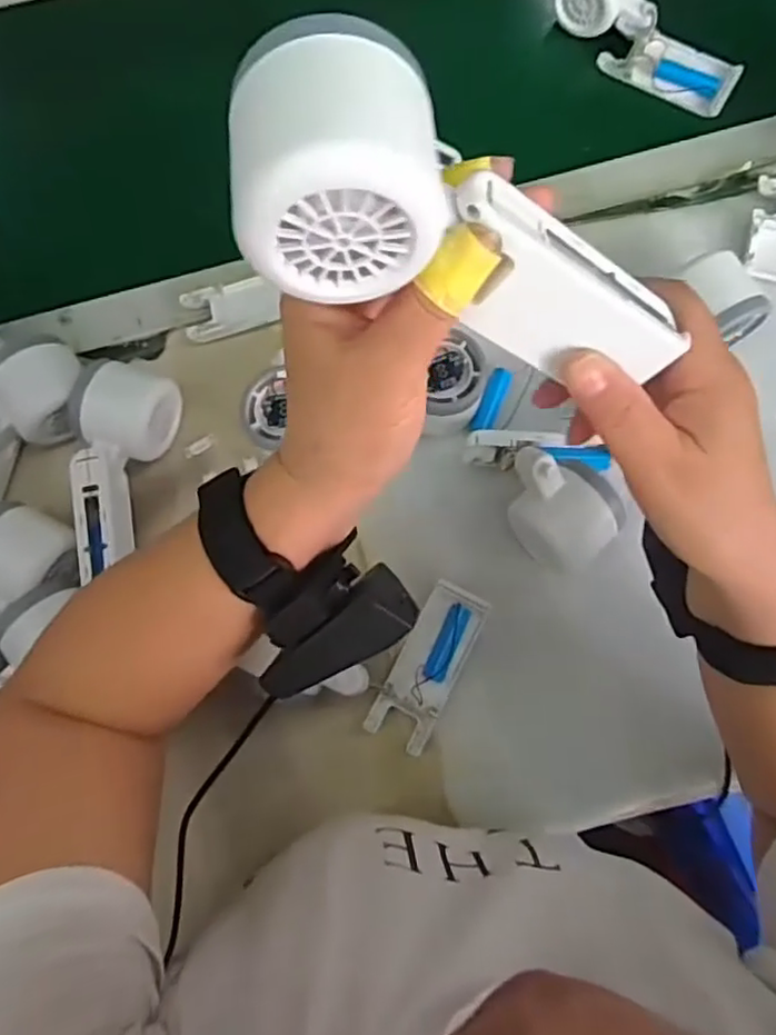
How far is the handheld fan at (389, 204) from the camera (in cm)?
22.3
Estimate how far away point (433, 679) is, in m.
0.453
